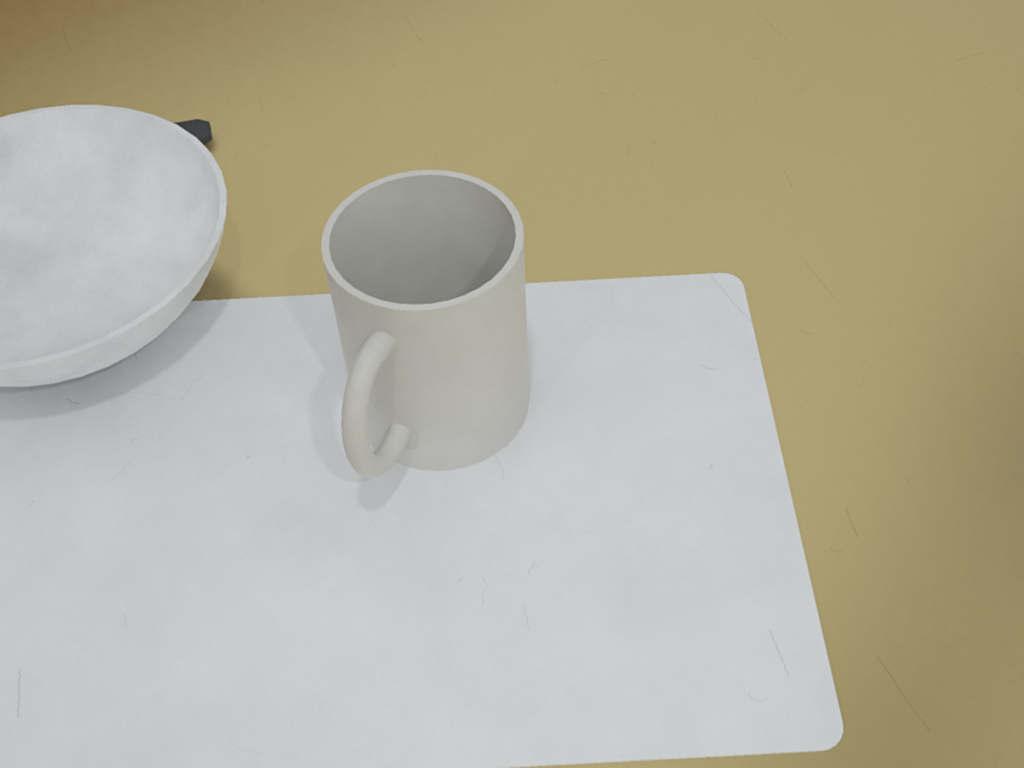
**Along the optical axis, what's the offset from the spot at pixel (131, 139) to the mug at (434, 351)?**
My estimate is -15.0cm.

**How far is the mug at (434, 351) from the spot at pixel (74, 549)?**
Somewhere around 17.9cm.

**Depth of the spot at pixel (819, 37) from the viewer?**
About 72.8cm.

